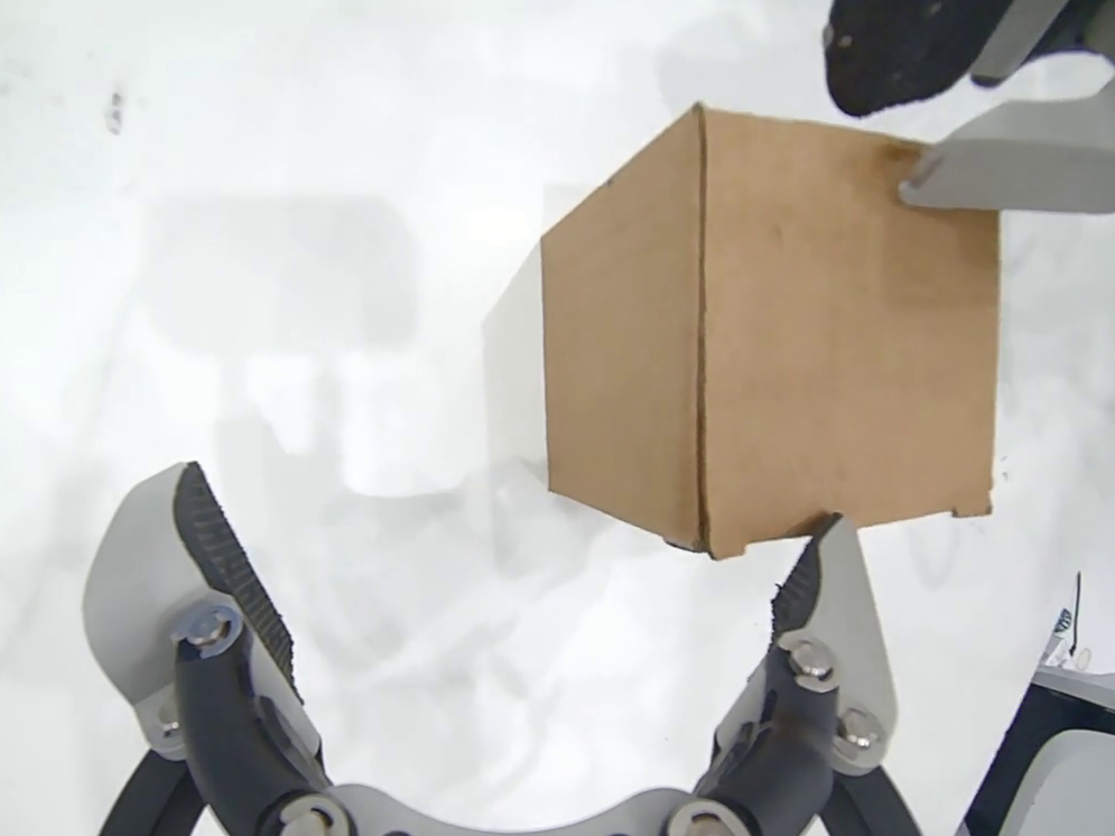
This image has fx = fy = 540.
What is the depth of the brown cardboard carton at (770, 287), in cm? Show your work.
Physical size ≈ 7.8 cm
Endpoints: (770, 118), (770, 540)
Apparent size = 540 - 118 = 422 px
Distance = focal length · physical size / apparent size = 540 · 7.8 / 422 = 10.0 cm
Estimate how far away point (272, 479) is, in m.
0.15
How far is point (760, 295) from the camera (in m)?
0.10
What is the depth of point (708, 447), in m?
0.10
